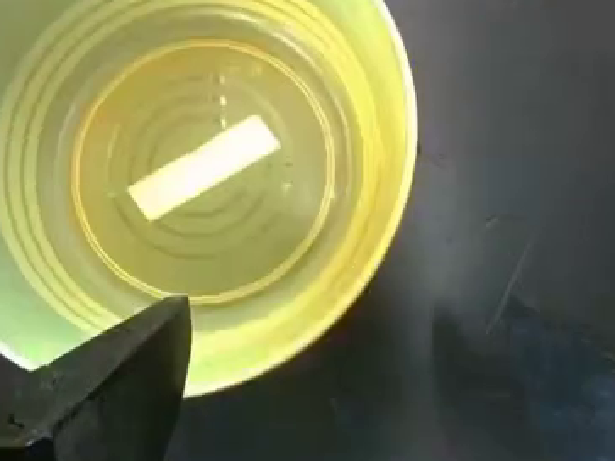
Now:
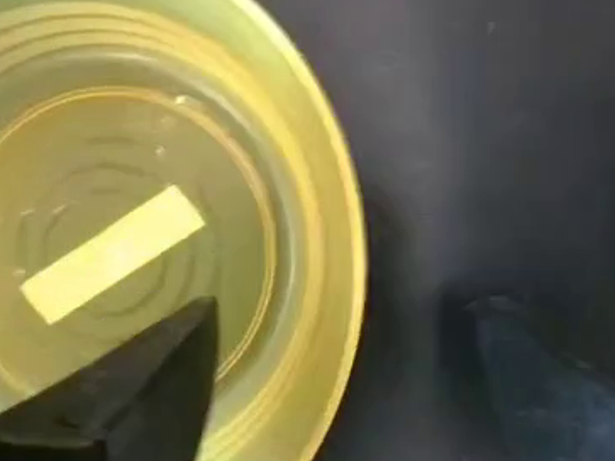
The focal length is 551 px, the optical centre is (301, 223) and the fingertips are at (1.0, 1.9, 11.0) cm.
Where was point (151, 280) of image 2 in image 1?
[234, 190]
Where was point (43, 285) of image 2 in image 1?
[146, 187]
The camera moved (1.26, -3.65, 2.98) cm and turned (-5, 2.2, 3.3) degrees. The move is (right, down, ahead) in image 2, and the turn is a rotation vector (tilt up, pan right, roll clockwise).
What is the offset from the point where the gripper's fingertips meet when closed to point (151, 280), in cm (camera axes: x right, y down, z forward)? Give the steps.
Same point in image 1: (234, 190)
Lens distortion: small
Corrected for the turn = (234, 190) rotated by (5, -2.2, -3.3) degrees = (209, 146)
Shift in y = 146 - 280 = -134 px
Pixels from centre = 146 - 223 = -77 px
Depth = (focal length * move down - pixels from centre * move ahead) / shift = (551 * (-3.65) - (-77) * 2.98) / (-134) = (-2011.15 - (-229.46)) / (-134) = -1781.69 / (-134) = 13.3 cm
Right of the camera = (x - centre x) * depth / focal length = (151 - 301) * 13.3 / 551 = -3.6 cm
Down from the camera = (y - centre y) * depth / focal length = (280 - 223) * 13.3 / 551 = 1.4 cm
Offset = (right, down, depth) - fingertips = (-3.6, 1.4, 13.3) - (1.0, 1.9, 11.0) = (-4.6, -0.5, 2.3) cm
If I closed now, would that point be between the fingertips? no
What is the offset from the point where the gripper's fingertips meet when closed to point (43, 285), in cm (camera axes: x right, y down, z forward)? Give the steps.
Same point in image 1: (146, 187)
Lens distortion: small
Corrected for the turn = (146, 187) rotated by (5, -2.2, -3.3) degrees = (118, 147)
Shift in y = 147 - 285 = -138 px
Pixels from centre = 147 - 223 = -76 px
Depth = (focal length * move down - pixels from centre * move ahead) / shift = (551 * (-3.65) - (-76) * 2.98) / (-138) = (-2011.15 - (-226.48)) / (-138) = -1784.67 / (-138) = 12.9 cm
Right of the camera = (x - centre x) * depth / focal length = (43 - 301) * 12.9 / 551 = -6.0 cm
Down from the camera = (y - centre y) * depth / focal length = (285 - 223) * 12.9 / 551 = 1.5 cm
Offset = (right, down, depth) - fingertips = (-6.0, 1.5, 12.9) - (1.0, 1.9, 11.0) = (-7.0, -0.4, 1.9) cm
If I closed now, would that point be between the fingertips? no
